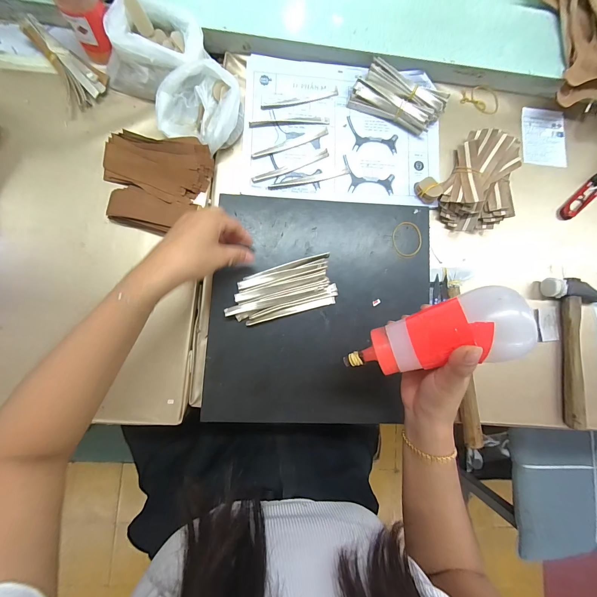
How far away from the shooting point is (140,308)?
0.899ft

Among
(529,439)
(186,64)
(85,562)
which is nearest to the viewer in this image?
(186,64)

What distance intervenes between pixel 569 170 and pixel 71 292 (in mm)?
771

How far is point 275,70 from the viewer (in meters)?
0.44

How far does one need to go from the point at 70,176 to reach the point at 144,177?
0.335ft

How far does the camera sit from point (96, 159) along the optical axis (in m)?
0.40

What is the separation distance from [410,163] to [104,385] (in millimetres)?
494

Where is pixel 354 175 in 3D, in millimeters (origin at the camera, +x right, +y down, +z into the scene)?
(85, -186, 439)

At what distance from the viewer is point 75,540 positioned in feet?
3.12

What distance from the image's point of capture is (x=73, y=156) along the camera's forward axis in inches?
15.90

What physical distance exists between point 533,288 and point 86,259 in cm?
65.6

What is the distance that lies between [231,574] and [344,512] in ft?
0.41

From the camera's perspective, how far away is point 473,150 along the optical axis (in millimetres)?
434

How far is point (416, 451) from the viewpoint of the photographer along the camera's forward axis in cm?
31.8

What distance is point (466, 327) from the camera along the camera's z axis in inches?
9.27

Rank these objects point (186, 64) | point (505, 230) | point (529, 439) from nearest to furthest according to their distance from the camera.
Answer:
point (186, 64), point (505, 230), point (529, 439)

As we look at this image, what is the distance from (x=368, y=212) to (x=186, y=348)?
1.041ft

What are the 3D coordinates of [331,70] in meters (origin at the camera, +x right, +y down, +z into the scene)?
(0.051, -0.353, 0.450)

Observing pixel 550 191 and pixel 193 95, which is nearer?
pixel 193 95

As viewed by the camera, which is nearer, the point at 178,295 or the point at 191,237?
the point at 191,237

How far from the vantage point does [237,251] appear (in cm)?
34.3

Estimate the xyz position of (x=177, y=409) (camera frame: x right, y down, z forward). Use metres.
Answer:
(-0.159, 0.146, 0.382)

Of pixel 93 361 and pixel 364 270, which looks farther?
pixel 364 270
